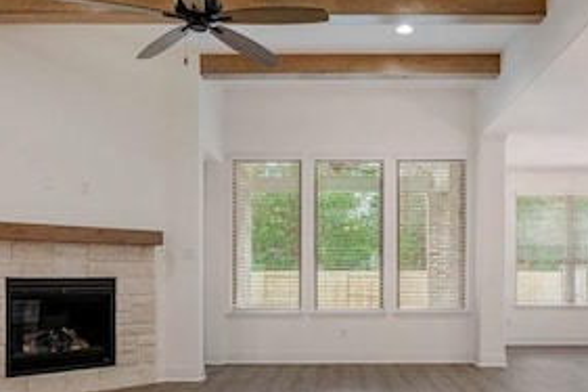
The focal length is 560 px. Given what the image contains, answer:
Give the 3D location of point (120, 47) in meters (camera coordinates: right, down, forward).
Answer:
(-1.70, -1.45, 6.30)

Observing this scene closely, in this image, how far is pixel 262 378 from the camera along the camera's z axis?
613 centimetres

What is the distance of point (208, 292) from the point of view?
24.0 feet

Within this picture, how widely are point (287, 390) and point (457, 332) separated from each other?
8.72ft

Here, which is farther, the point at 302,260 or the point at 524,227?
the point at 524,227

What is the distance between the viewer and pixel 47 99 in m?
5.86

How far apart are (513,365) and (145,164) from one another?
4973 millimetres

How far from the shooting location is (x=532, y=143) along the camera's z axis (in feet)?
24.5

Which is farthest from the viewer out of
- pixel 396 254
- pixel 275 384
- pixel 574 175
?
pixel 574 175

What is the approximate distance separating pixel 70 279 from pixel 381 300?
360 cm

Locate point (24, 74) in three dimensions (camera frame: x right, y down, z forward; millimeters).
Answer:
(-2414, -1053, 5753)

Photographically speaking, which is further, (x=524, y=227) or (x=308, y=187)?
(x=524, y=227)

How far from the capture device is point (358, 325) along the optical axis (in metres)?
7.09

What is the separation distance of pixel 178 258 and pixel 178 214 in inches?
18.8

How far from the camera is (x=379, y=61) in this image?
6324 mm

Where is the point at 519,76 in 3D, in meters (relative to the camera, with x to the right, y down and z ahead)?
(2.20, -1.13, 5.39)

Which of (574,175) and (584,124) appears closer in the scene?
(584,124)

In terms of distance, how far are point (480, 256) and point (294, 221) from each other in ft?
7.95

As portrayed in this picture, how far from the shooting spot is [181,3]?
3688mm

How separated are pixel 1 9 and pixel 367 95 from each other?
3.98 meters

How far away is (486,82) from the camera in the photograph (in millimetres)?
6798

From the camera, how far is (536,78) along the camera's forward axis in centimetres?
497

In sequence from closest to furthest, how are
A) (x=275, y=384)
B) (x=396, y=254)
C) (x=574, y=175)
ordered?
1. (x=275, y=384)
2. (x=396, y=254)
3. (x=574, y=175)
